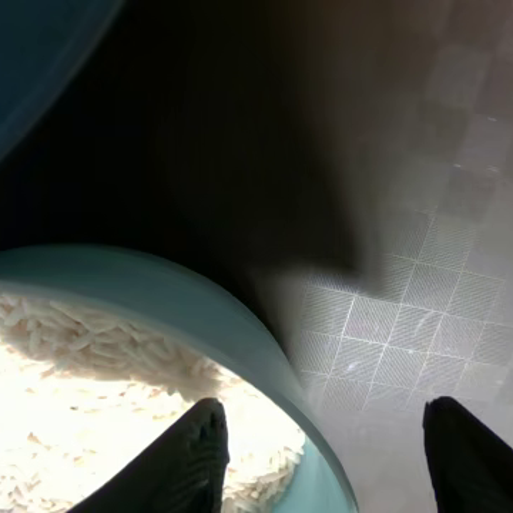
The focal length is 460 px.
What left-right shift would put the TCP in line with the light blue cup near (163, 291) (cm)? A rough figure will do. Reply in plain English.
The left/right displacement of the light blue cup near (163, 291) relative to the tool tip is 3 cm to the left.
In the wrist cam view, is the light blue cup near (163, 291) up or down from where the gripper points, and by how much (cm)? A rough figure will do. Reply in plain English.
On the wrist cam picture, the light blue cup near (163, 291) is away from where the fingers aim, vertically, by 3 cm up.
